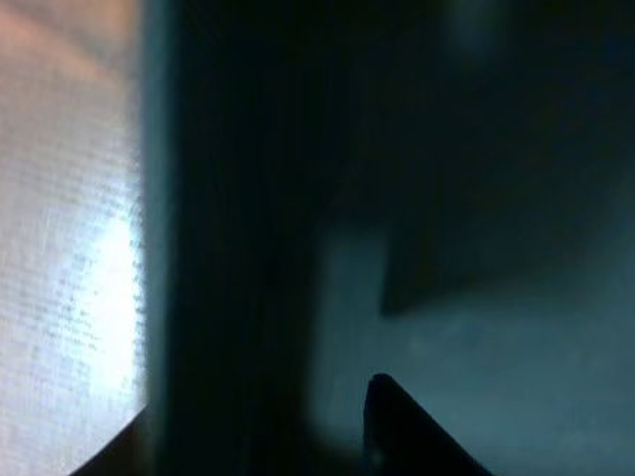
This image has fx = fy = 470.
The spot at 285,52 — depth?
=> Approx. 3.8 inches
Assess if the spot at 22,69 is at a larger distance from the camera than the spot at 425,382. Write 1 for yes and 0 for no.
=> 0
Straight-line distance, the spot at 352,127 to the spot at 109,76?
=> Approx. 2.2 inches
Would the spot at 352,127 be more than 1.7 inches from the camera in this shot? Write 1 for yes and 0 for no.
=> 1
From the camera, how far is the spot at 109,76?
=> Approx. 3.9 inches
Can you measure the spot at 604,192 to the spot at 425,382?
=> Approx. 2.4 inches
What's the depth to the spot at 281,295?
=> Approx. 4.4 inches
